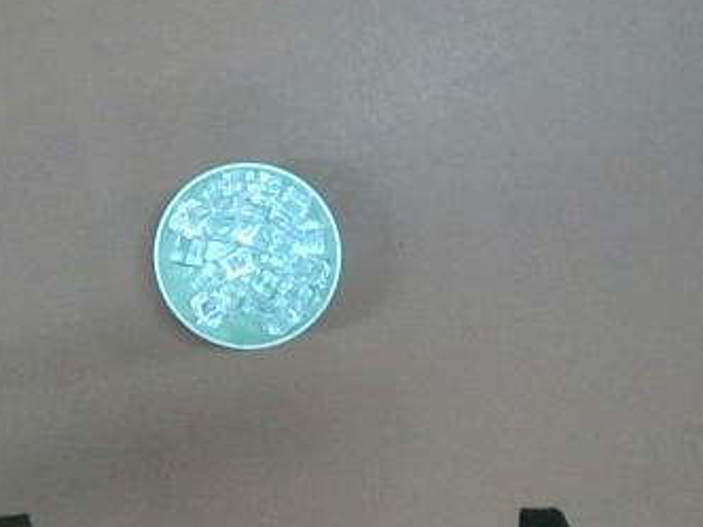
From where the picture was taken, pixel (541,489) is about 669 millimetres away.
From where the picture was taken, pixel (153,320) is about 641 millimetres away.
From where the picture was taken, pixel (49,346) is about 640 millimetres away.
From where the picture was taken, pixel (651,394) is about 664 millimetres away.
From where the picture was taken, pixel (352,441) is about 658 millimetres away.
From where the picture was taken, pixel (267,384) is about 650 millimetres away.
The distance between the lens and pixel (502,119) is 636 millimetres.
